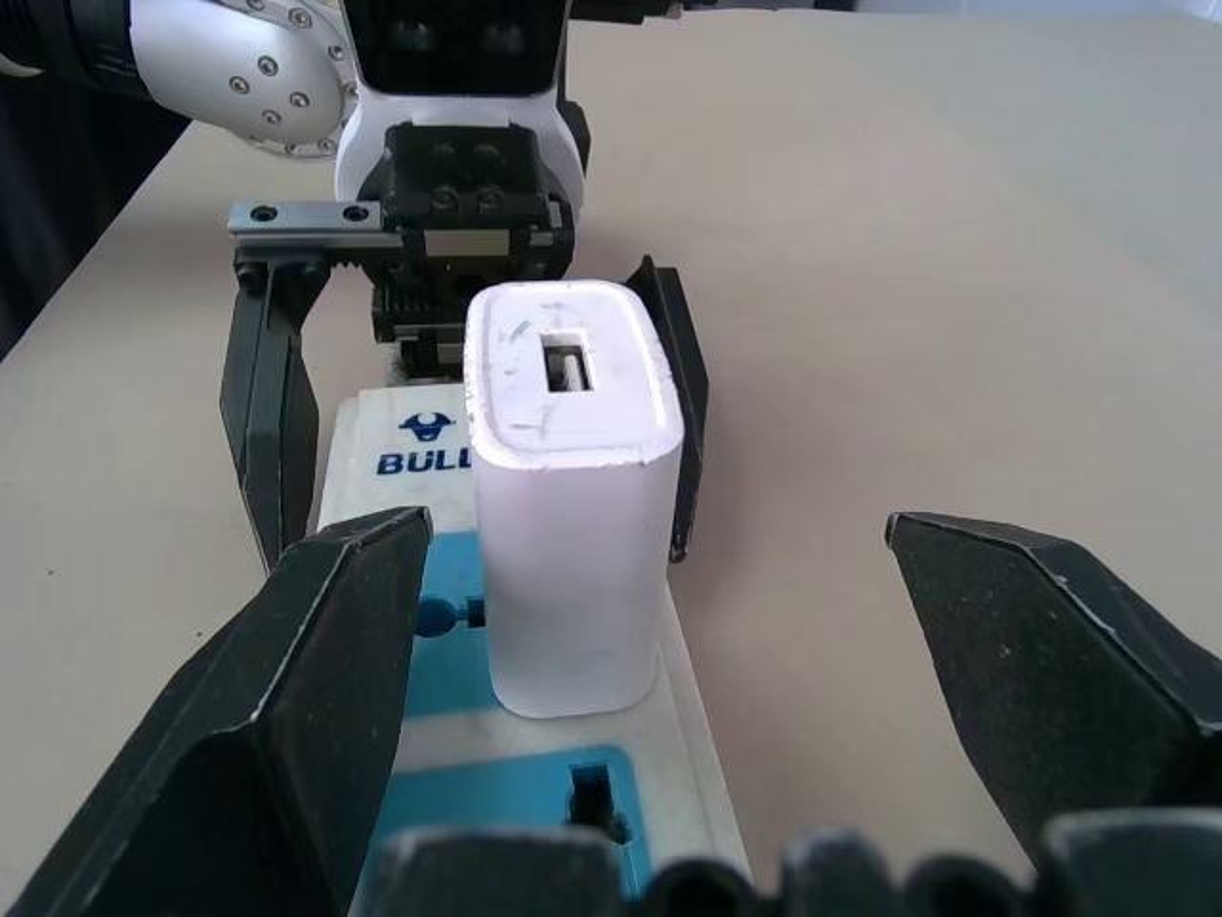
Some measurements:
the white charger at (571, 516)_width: 24 millimeters
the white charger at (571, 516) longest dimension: 62 millimeters
